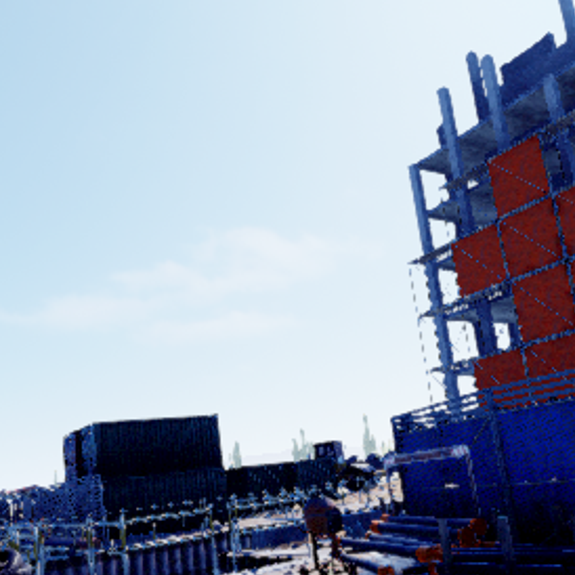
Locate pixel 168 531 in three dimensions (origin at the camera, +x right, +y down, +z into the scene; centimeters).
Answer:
(-515, 1071, 2830)

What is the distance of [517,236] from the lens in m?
41.1

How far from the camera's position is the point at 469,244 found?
145ft

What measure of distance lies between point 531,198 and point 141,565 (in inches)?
1187

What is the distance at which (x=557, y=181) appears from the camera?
4618 cm

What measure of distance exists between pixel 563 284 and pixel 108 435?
2607cm

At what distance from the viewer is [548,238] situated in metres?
39.3

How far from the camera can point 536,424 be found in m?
10.1

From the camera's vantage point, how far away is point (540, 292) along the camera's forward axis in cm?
3951

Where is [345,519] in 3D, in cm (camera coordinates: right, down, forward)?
(160, 649, 1816)

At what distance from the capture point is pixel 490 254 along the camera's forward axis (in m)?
42.8

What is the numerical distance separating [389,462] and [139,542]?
50.2ft

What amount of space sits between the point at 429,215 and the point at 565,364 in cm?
1688

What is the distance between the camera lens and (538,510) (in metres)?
9.92

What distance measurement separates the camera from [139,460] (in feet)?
98.4

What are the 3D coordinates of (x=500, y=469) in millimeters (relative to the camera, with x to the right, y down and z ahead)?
(3369, 2910, 10458)
